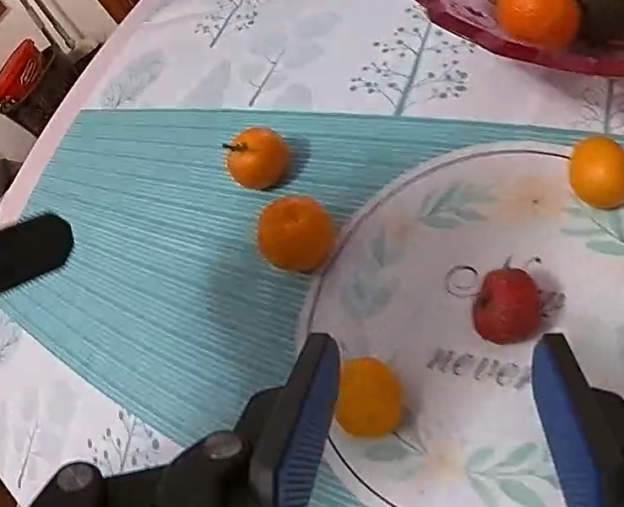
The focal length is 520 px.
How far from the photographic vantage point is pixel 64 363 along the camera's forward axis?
1.193 feet

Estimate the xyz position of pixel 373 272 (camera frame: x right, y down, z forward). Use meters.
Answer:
(0.032, 0.010, 0.270)

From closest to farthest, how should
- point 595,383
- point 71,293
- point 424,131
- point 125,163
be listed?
point 595,383 < point 424,131 < point 71,293 < point 125,163

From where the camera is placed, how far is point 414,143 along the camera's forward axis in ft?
0.968

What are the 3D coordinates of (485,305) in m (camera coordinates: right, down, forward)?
(0.072, 0.023, 0.207)

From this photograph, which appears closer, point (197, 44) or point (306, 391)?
point (306, 391)

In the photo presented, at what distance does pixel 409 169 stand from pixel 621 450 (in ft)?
0.774

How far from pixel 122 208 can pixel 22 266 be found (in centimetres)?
27.4

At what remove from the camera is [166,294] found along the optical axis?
13.29 inches

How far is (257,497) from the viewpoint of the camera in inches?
2.91

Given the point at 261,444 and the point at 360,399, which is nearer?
the point at 261,444

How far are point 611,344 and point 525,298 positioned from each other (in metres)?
0.047

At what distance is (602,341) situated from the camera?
0.650ft

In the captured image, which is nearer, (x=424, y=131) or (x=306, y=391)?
(x=306, y=391)

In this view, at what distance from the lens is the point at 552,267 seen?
0.735 ft

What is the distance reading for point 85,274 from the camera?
39.4 cm

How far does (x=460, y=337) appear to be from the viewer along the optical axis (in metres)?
0.232

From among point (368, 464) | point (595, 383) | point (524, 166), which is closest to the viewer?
point (595, 383)

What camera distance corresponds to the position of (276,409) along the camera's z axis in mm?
91

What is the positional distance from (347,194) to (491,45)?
0.124 meters

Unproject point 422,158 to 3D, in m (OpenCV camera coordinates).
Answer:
(0.063, -0.055, 0.288)

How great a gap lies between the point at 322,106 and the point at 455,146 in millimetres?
108

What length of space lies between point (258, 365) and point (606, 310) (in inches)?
7.13
